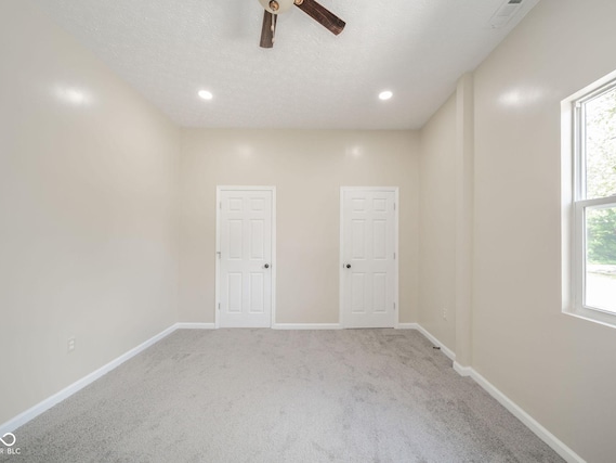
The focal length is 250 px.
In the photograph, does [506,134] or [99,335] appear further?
[99,335]

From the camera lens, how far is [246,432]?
173 centimetres

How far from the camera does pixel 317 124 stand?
3632mm

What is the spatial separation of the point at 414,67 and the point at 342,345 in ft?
10.2

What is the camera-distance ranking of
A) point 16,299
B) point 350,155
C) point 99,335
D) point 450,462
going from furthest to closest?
point 350,155 > point 99,335 > point 16,299 > point 450,462

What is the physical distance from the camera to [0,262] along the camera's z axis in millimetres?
1720

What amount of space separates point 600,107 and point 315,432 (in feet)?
8.67

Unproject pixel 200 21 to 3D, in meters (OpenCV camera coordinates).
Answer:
(-0.81, -1.60, 1.97)

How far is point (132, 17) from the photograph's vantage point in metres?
1.97

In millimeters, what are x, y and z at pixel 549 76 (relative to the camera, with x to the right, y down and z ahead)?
(1579, -1012, 1599)

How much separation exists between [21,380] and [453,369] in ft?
11.6

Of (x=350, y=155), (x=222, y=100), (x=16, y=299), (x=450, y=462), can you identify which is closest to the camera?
(x=450, y=462)

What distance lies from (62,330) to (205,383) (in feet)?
3.99

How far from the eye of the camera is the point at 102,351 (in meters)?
2.52

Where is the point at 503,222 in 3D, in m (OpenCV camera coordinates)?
(1.58, -0.07, 1.99)

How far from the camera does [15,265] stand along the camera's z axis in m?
1.80

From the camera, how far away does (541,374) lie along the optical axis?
5.33ft

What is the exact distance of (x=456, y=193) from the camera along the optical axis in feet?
8.64

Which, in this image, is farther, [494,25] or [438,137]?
[438,137]

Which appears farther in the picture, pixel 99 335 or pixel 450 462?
pixel 99 335

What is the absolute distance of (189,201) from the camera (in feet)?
12.8

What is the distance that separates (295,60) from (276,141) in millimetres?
1565

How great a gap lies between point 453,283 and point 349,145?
236 centimetres
